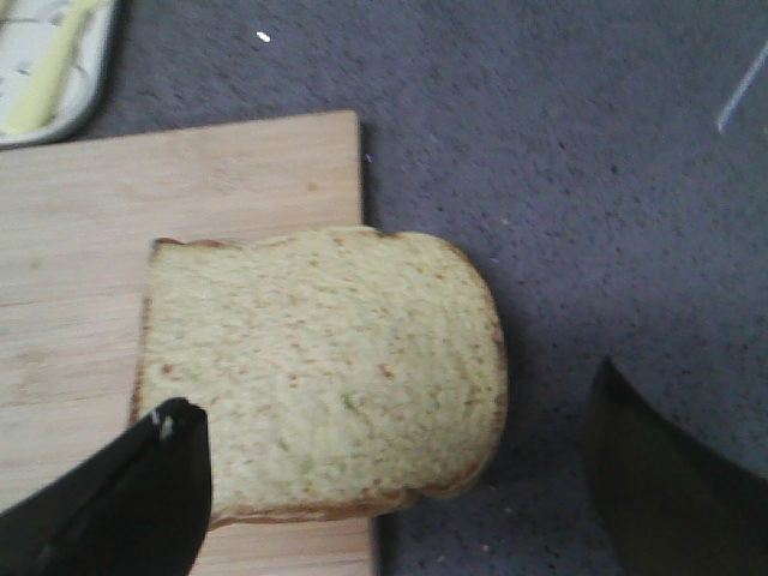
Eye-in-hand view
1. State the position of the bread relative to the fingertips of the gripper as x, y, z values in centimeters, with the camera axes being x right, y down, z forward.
[-2.0, -0.2, 11.5]
